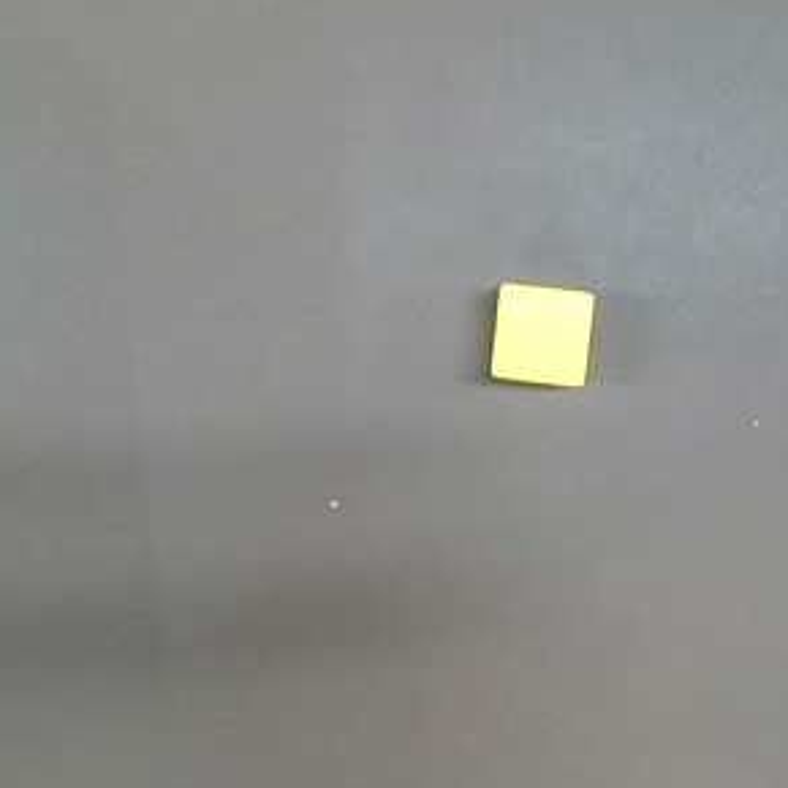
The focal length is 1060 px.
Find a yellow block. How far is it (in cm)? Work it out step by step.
Position in the image: (542, 341)
Edges: (494, 330), (591, 340)
Apparent span = √((591 - 494)² + (340 - 330)²) = 98 px
True span ≈ 5.1 cm
Distance = focal length · true span / apparent span = 1060 · 5.1 / 98 = 55.2 cm
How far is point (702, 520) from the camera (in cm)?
60.7
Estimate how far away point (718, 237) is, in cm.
58.3
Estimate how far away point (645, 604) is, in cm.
61.4
